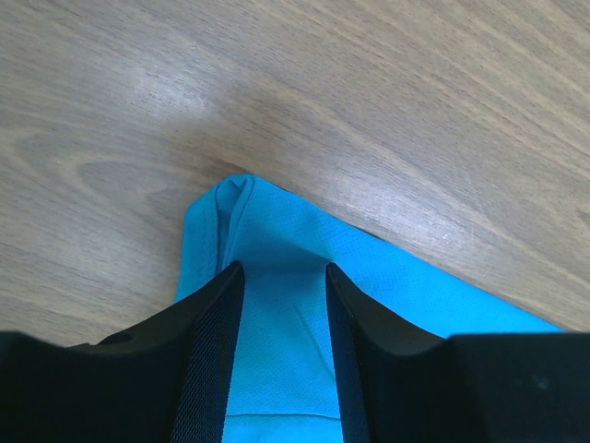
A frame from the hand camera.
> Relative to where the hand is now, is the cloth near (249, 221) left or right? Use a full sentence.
Compared with the jaws, the cloth near (249, 221) is off to the left.
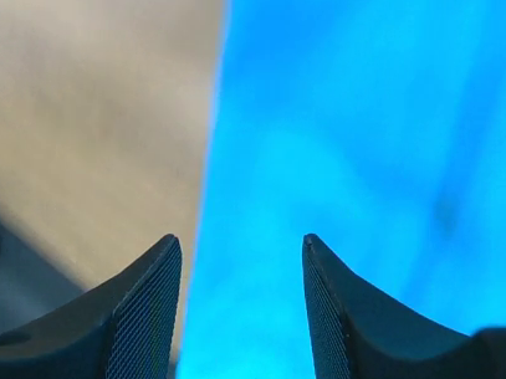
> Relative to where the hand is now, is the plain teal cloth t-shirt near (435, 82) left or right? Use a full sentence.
Compared with the jaws, the plain teal cloth t-shirt near (435, 82) is off to the right.
